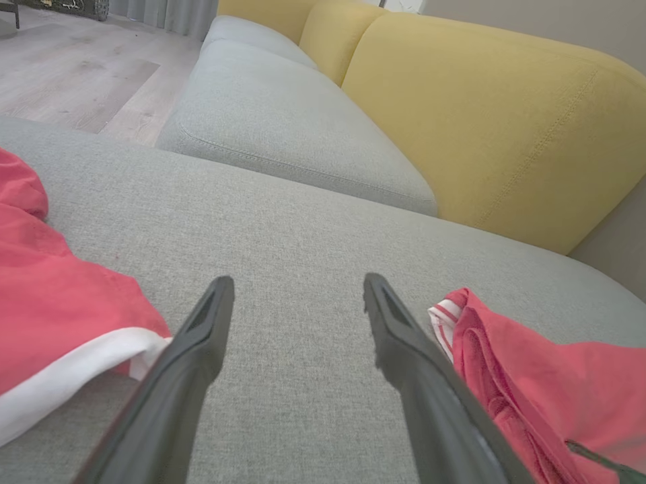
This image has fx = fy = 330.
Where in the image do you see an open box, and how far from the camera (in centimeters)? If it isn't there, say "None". None
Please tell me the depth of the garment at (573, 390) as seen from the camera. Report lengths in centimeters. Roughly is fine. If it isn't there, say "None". 21 centimeters
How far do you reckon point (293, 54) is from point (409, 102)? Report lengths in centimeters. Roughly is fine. 103 centimeters
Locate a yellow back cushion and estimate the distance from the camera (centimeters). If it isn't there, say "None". (505, 114), 67 centimeters
